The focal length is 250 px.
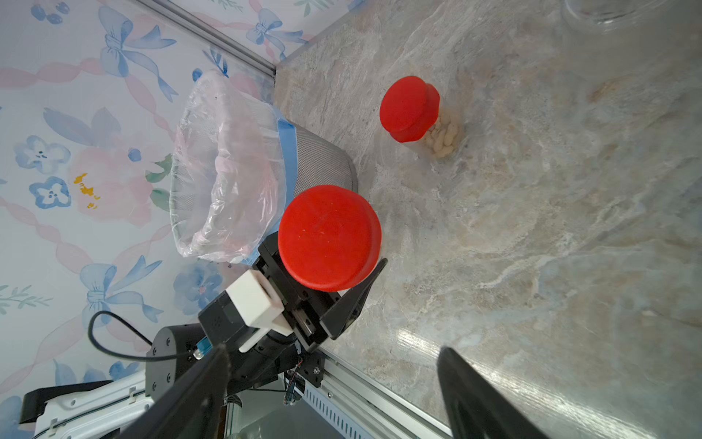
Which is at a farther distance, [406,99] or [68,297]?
[68,297]

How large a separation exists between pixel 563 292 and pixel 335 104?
525 mm

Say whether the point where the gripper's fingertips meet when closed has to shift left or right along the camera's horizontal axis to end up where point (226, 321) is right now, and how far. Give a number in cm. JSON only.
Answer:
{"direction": "left", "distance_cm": 7.5}

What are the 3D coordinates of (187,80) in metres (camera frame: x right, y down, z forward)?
(-0.414, -0.364, 0.689)

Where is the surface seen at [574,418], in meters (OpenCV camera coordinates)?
(0.261, 0.202, 0.268)

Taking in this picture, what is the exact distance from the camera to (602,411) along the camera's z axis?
254 millimetres

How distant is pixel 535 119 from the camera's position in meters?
0.312

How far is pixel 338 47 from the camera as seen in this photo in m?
0.596

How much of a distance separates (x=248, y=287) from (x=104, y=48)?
74.9cm

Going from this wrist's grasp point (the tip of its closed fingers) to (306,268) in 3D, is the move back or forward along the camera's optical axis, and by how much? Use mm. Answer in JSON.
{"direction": "forward", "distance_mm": 57}

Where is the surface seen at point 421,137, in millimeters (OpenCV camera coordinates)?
(110, -98, 314)

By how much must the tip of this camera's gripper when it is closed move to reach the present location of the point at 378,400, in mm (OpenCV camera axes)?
(76, 248, 340)

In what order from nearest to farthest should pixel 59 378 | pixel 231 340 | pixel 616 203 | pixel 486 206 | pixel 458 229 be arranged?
pixel 231 340 < pixel 616 203 < pixel 486 206 < pixel 458 229 < pixel 59 378

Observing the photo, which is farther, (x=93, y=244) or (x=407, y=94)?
(x=93, y=244)

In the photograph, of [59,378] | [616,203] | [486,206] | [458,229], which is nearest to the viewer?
[616,203]

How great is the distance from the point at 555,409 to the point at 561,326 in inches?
3.43

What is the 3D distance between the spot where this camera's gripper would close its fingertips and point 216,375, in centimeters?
4.3

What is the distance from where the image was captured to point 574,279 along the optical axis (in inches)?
10.87

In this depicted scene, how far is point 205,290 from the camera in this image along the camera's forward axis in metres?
0.739

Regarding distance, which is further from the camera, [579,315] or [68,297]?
[68,297]

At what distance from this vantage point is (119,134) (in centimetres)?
58.7

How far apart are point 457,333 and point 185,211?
1.638ft

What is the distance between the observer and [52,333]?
20.56 inches

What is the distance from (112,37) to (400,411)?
95.7 centimetres

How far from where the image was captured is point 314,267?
0.497ft

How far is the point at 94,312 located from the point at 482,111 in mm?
870

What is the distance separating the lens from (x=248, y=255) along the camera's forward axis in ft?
1.239
